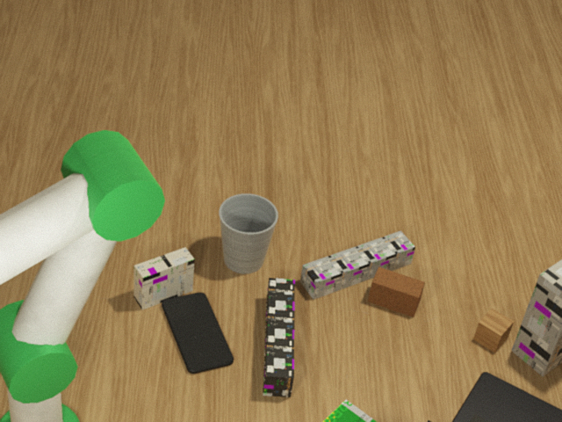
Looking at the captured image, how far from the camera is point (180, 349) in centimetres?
156.7

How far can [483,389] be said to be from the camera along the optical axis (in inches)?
61.47

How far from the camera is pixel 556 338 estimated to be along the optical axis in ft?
5.081

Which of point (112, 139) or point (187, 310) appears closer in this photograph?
point (112, 139)

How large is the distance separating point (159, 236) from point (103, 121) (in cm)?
31.1

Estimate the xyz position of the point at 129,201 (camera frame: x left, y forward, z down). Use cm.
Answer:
(16.2, 115.3, -1.0)

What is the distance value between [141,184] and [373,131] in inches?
36.22

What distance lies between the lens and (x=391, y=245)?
172.3cm

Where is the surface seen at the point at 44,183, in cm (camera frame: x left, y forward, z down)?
(39.6, 181.0, -4.6)

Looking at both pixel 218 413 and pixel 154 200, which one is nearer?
pixel 154 200

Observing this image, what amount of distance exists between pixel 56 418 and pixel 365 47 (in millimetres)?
1125

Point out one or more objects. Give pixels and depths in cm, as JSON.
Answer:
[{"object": "box", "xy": [279, 338], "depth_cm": 155.0}]

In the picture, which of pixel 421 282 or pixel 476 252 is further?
pixel 476 252

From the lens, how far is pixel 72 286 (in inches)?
47.89

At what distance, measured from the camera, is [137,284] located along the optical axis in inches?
63.24

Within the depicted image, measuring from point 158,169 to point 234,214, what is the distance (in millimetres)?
228

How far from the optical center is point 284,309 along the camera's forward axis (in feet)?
5.226

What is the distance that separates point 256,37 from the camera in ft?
7.188
